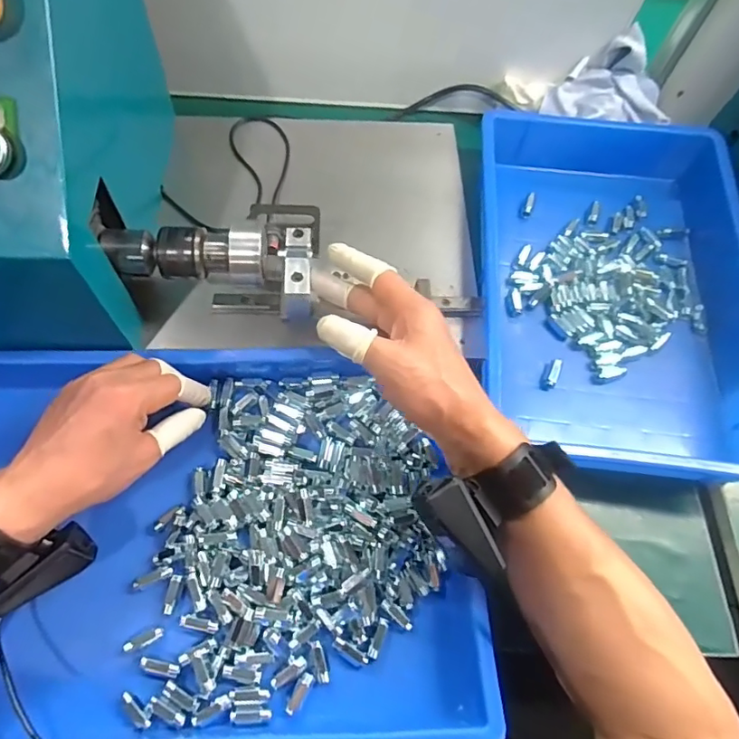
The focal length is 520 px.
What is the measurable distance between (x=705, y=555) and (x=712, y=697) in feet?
0.518

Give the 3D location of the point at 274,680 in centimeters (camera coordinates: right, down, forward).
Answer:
(-6.9, 22.3, 36.7)

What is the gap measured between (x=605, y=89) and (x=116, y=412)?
22.98 inches

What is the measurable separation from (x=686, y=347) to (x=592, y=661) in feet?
1.050

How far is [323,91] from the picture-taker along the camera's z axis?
23.99 inches

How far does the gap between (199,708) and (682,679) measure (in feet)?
1.003

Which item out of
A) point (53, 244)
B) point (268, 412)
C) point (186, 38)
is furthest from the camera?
point (186, 38)

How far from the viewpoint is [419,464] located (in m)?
0.429

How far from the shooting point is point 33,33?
0.946ft

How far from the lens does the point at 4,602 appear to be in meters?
0.337

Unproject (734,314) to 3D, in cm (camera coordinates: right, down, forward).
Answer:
(33.1, -5.0, 50.2)

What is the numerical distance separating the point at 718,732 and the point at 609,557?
0.101m

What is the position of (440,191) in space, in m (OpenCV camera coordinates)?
(0.070, -0.181, 0.540)

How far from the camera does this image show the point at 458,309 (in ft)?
1.551

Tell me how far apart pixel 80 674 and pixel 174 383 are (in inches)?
8.59

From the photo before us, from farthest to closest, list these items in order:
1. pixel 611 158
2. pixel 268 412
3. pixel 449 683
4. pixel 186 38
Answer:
pixel 611 158
pixel 186 38
pixel 268 412
pixel 449 683

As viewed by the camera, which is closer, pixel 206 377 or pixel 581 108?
pixel 206 377

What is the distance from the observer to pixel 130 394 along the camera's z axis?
13.35 inches

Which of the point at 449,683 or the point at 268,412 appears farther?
the point at 268,412

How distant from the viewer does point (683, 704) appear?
0.304 metres

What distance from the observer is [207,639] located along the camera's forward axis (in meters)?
0.372

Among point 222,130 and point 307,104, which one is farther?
point 307,104

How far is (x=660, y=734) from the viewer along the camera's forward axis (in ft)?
0.994
